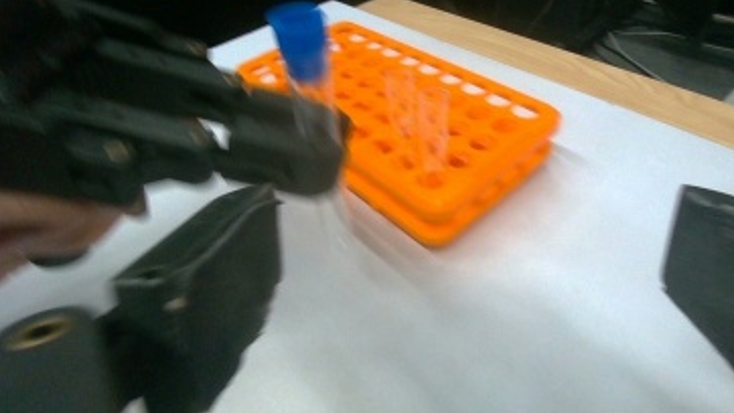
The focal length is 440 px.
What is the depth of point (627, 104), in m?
0.412
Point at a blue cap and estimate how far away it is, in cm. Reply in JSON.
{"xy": [295, 17], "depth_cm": 12.7}
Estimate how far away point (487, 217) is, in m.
0.291
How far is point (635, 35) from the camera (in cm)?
180.9
